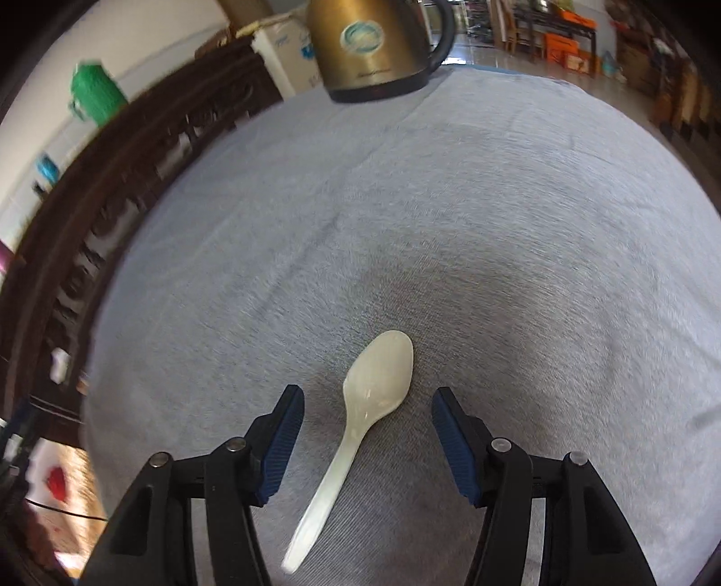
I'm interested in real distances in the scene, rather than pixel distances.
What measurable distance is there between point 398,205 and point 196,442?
213mm

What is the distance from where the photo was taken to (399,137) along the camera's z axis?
0.223 meters

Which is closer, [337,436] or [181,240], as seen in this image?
[337,436]

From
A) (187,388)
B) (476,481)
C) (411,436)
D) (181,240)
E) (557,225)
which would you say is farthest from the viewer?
(181,240)

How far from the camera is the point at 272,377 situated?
15.2 centimetres

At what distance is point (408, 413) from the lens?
0.123 m

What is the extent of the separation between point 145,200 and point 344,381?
51.4 centimetres

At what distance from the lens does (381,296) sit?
0.507 ft

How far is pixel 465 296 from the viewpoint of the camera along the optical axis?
14.1 centimetres

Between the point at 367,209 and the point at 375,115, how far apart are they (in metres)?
0.173

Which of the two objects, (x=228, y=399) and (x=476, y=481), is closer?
(x=476, y=481)

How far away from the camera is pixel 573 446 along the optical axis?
0.305 ft

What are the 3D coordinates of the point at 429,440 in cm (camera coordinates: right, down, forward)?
(3.0, 5.6, 11.6)

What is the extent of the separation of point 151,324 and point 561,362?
1.050 ft

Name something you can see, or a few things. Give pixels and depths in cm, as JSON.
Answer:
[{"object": "grey cloth", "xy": [451, 203], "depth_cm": 17.1}, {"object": "white plastic spoon", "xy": [376, 397], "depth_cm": 12.3}]

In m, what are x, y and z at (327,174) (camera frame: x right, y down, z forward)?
(-0.033, -0.128, 0.222)

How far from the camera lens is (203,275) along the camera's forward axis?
0.211 meters

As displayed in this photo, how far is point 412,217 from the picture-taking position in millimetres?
174
